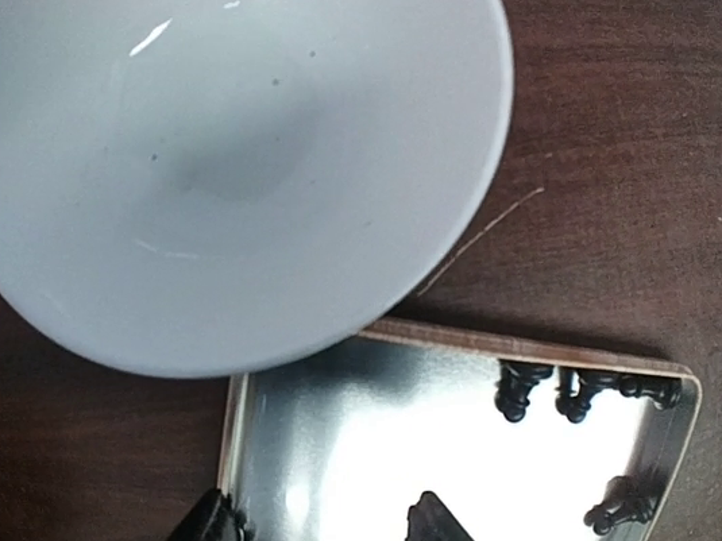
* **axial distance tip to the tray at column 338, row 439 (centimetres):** 4.6
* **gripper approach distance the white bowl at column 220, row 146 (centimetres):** 6.8
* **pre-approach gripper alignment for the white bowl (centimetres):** 2.9 to the left and 6.9 up
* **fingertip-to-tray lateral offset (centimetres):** 0.6 to the right
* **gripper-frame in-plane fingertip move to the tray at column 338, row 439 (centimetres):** 0.6 to the right and 2.1 down
